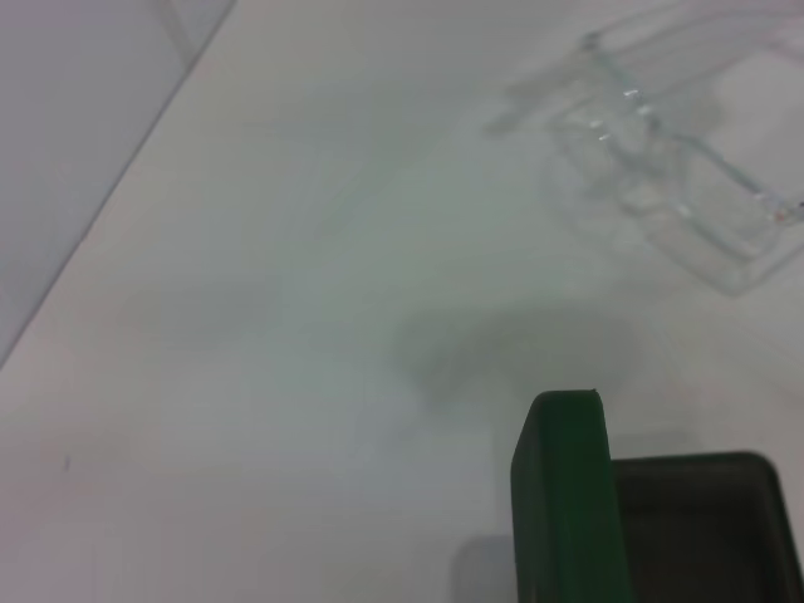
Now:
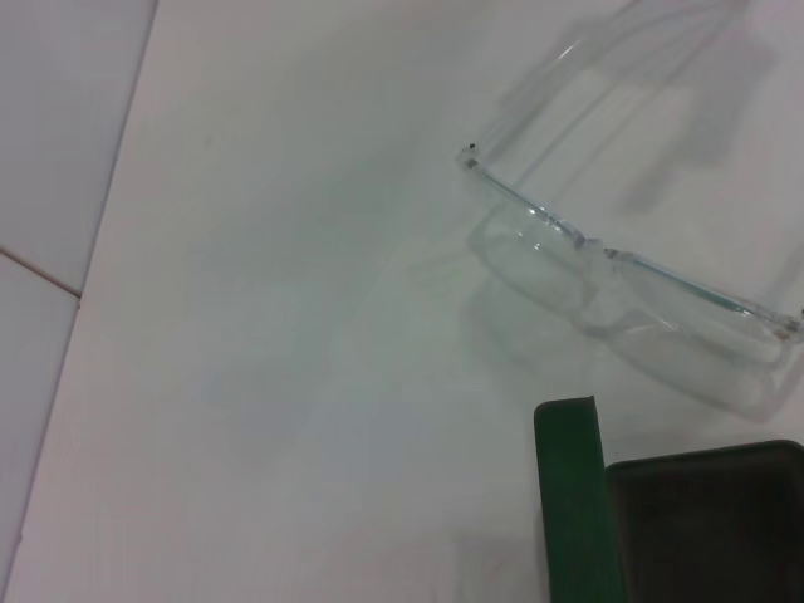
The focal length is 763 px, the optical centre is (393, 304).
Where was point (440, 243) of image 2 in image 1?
[525, 116]
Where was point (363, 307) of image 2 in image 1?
[445, 146]
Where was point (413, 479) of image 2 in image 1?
[453, 274]
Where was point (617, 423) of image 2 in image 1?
[627, 273]
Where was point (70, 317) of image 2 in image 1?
[179, 84]
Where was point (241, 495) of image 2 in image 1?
[303, 253]
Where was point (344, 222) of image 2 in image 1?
[446, 80]
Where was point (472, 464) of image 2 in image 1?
[504, 275]
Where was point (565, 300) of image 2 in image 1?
[615, 183]
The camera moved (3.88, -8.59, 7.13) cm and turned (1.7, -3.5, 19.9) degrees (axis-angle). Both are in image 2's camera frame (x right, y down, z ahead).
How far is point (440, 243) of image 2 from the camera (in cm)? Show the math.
Match in image 1: (525, 116)
Lens distortion: small
With the camera's turn undone = (525, 116) rotated by (-1.7, 3.5, -19.9) degrees = (503, 96)
Parallax in y = 96 - 243 = -147 px
Pixels from centre = 96 - 304 = -208 px
Depth = (focal length · move down - pixels from centre · move ahead) / parallax = (763 · (-8.59) - (-208) · 7.13) / (-147) = (-6554.17 - (-1483.04)) / (-147) = -5071.13 / (-147) = 34.5 cm
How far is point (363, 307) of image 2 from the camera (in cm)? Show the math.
Match in image 1: (445, 146)
Lens distortion: small
With the camera's turn undone = (445, 146) rotated by (-1.7, 3.5, -19.9) degrees = (438, 152)
Parallax in y = 152 - 307 = -155 px
Pixels from centre = 152 - 304 = -152 px
Depth = (focal length · move down - pixels from centre · move ahead) / parallax = (763 · (-8.59) - (-152) · 7.13) / (-155) = (-6554.17 - (-1083.76)) / (-155) = -5470.41 / (-155) = 35.3 cm
